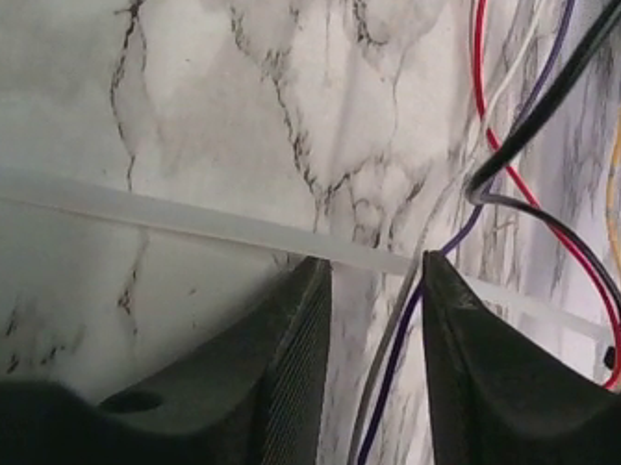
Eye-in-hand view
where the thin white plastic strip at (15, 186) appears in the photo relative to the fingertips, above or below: above
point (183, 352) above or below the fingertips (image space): below
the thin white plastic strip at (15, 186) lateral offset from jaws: 4.2 cm to the left
